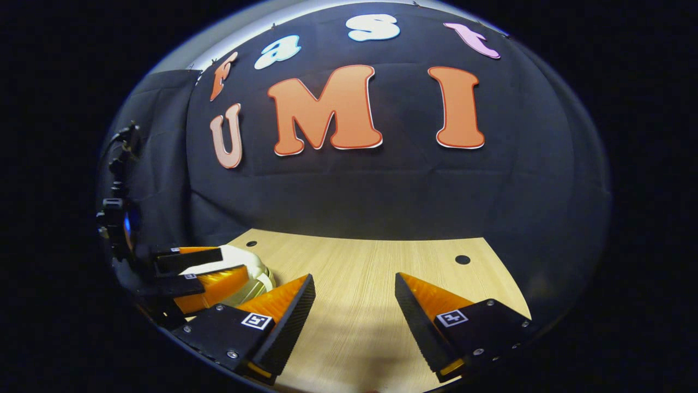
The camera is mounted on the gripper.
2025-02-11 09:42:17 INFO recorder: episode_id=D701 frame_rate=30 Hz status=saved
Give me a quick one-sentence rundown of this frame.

A fisheye view from a black and orange gripper over a light wood table, with large letters spelling "Fast UMI" on a black curtain behind it.

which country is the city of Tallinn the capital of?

Estonia

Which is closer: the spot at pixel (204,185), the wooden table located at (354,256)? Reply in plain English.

It looks like the wooden table located at (354,256) is nearer.

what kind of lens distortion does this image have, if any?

Strong fisheye distortion, dark corners

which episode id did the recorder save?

The recorder saved episode D701.

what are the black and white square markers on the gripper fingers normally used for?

They're fiducial tags, normally used so a camera can track the position of the part they're on.

